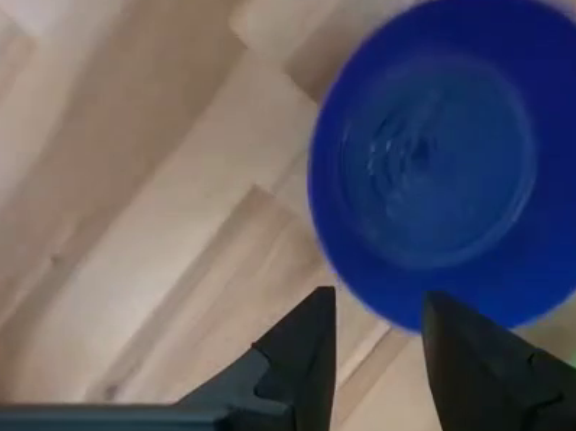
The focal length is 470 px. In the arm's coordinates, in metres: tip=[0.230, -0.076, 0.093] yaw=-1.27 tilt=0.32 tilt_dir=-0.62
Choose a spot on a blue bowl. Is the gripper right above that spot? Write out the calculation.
Blue bowl: at (473, 159)
Going straight down, the gripper lands at: (311, 241)
Error right in the picture ≈ 0.068 m
Error up in the picture ≈ 0.034 m
Picture right, in the arm's axes = (cos(yaw), sin(yaw)) = (cos(-1.27), sin(-1.27)) = (0.296, -0.955)
Picture up, in the arm's axes = (-sin(yaw), cos(yaw)) = (0.955, 0.296)
Move = error right × picture right + error up × picture up = 0.068 × (0.296, -0.955) + 0.034 × (0.955, 0.296) = (0.053, -0.055) m
Target = tip + move = (0.230, -0.076) + (0.053, -0.055) = (0.283, -0.131) m
Length of the move = √(0.053² + (-0.055)²) = 0.076 m
Lined up (within 0.02 m)? 0.076 ≥ 0.02, so no
